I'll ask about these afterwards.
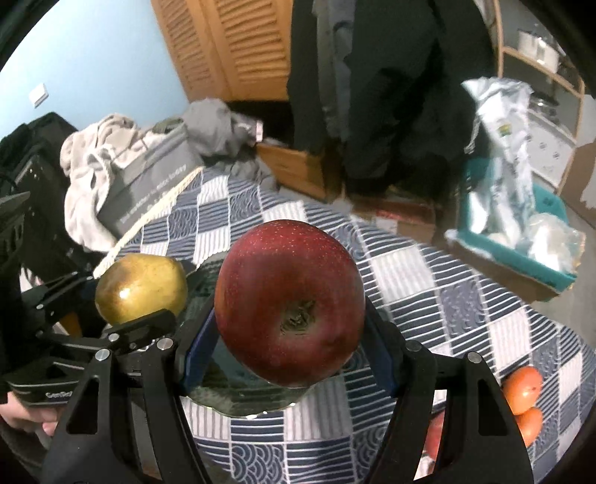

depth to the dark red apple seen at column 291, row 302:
0.071 m
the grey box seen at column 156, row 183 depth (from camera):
0.513 m
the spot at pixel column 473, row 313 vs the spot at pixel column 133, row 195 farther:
the spot at pixel column 133, row 195
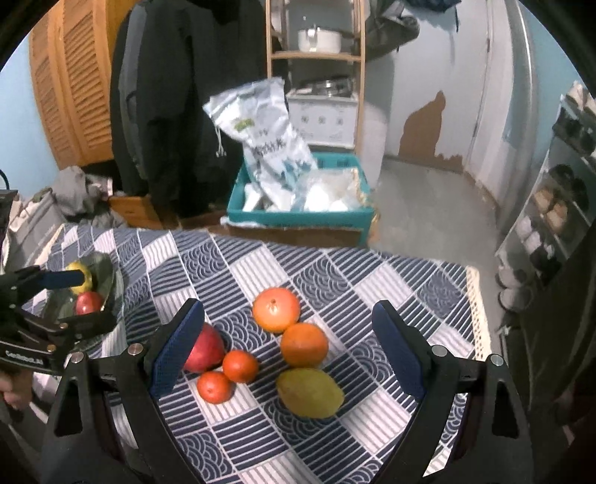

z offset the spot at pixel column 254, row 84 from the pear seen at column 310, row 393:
0.263 m
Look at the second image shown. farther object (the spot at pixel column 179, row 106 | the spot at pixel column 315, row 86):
the spot at pixel column 315, row 86
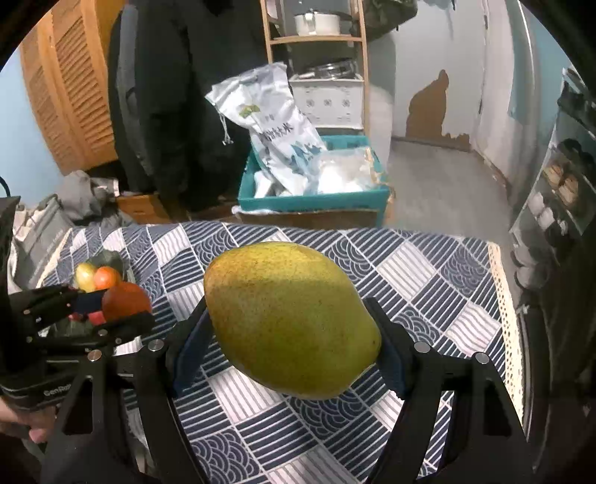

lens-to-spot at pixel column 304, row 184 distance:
0.549 m
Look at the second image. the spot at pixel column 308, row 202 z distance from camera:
0.547 m
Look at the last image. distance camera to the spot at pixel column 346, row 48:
0.651 m
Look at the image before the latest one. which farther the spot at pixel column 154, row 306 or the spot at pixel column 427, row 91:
the spot at pixel column 427, row 91
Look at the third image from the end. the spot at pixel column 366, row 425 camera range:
0.178 m
